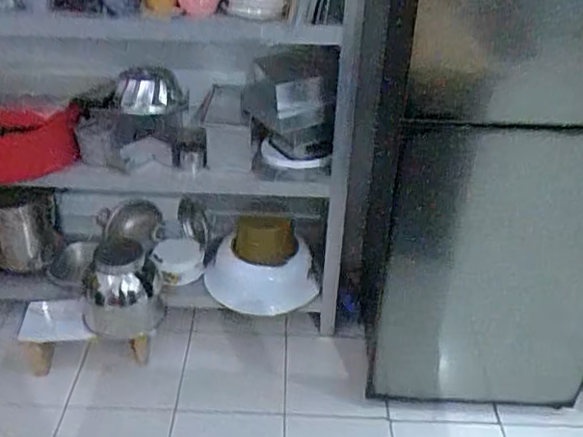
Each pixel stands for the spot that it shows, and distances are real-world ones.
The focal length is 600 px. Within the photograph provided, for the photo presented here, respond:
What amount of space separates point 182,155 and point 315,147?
35.7cm

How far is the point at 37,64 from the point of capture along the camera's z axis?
60.74 inches

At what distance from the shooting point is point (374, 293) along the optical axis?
1.79 meters

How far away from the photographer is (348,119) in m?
1.52

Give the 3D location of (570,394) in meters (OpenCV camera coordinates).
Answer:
(0.753, 0.474, 1.647)

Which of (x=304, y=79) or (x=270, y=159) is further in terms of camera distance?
(x=270, y=159)

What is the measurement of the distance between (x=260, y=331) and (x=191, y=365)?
228 millimetres

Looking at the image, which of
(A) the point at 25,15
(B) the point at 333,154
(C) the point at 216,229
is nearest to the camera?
(A) the point at 25,15

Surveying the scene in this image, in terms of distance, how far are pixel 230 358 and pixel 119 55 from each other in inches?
35.90

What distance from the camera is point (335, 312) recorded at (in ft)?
6.03

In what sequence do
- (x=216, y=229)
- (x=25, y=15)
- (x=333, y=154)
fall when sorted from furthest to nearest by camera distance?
(x=216, y=229) > (x=333, y=154) > (x=25, y=15)

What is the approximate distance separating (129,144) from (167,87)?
181 mm

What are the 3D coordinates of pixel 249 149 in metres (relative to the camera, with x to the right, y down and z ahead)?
(-0.119, -0.194, 1.701)

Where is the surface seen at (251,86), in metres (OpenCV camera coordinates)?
(-0.106, -0.345, 1.574)

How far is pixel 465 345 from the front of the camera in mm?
1706

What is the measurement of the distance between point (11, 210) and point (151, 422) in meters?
0.73

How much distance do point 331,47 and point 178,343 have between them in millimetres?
915

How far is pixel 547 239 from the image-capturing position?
1522 millimetres

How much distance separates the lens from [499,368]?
5.538ft

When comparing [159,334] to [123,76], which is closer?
[123,76]

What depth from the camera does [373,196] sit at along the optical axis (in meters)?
1.67

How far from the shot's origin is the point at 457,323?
5.633ft
